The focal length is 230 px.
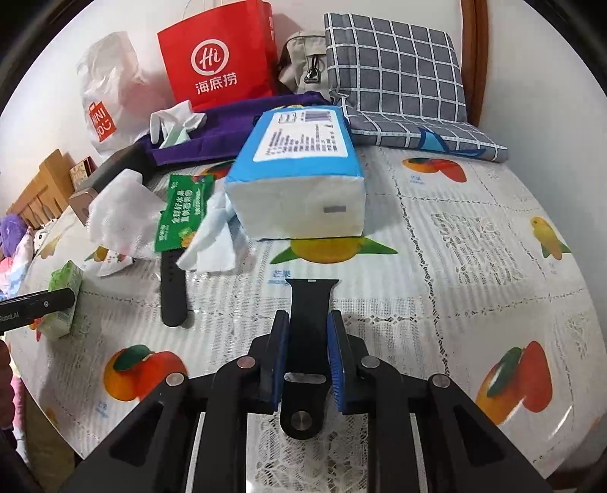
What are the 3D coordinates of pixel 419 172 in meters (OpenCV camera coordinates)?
(0.121, -0.094, 0.225)

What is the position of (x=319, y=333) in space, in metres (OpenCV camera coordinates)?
(0.006, 0.039, 0.118)

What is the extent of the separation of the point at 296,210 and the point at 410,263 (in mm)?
86

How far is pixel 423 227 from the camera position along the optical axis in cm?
17.3

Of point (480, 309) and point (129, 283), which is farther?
point (129, 283)

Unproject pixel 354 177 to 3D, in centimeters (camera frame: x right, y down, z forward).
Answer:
(2.7, -4.8, 13.2)

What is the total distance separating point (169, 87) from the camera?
0.394m

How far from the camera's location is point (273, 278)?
6.02 inches

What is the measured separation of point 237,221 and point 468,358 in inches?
7.94

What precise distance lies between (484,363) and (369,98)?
0.399m

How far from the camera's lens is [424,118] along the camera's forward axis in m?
0.327

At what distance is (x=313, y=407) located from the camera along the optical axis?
0.316 feet

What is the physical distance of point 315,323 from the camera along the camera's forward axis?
12.3 centimetres

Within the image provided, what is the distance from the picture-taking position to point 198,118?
35.3 cm

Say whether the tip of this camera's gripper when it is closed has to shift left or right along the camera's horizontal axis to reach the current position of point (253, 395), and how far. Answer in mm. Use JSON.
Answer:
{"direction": "left", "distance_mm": 18}

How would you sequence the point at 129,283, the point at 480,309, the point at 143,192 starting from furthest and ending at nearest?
1. the point at 143,192
2. the point at 129,283
3. the point at 480,309

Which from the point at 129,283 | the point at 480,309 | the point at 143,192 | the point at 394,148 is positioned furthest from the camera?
the point at 394,148

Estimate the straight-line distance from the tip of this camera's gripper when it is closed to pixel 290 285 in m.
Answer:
0.030

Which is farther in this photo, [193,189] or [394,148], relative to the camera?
[394,148]

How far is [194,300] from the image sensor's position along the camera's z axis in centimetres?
14.6

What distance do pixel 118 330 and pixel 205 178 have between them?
191 mm

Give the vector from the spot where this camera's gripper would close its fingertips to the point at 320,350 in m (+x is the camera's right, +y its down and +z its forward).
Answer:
(0.005, 0.010, -0.018)

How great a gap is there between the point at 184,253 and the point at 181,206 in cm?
7.4

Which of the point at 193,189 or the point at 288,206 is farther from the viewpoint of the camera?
the point at 193,189

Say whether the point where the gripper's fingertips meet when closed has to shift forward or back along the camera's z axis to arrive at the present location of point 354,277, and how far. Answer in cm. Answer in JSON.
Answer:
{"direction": "forward", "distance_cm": 2.0}

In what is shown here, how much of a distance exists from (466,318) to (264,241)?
0.153 metres

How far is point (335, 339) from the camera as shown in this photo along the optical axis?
91mm
